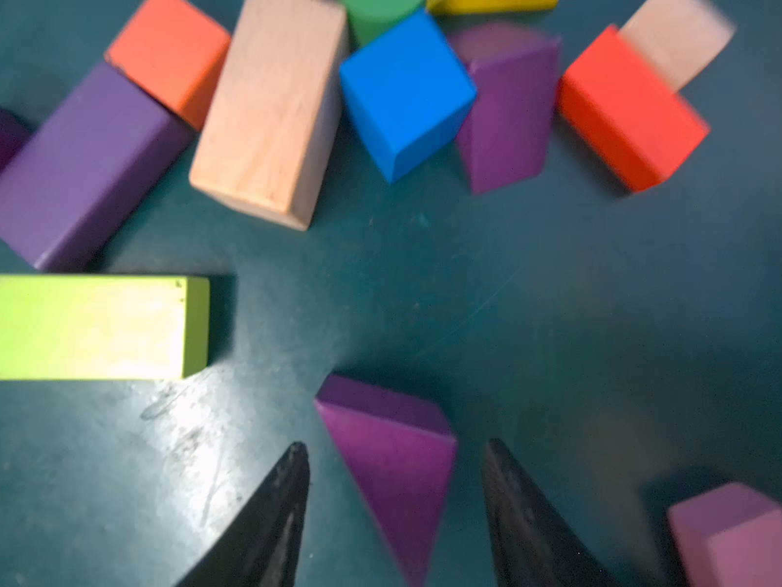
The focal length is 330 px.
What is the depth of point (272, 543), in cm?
7.5
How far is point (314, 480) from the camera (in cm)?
11.6
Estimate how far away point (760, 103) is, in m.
0.133
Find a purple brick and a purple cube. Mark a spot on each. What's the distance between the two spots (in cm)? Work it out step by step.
Purple brick: pixel (61, 198), depth: about 10.5 cm
Purple cube: pixel (732, 529), depth: about 10.6 cm
Gap in the image plane: about 23.8 cm
Depth gap = 10.6 - 10.5 = 0.1 cm
Total distance = sqrt(gap in the image plane^2 + depth gap^2) = sqrt(23.8^2 + 0.1^2) = 23.8 cm
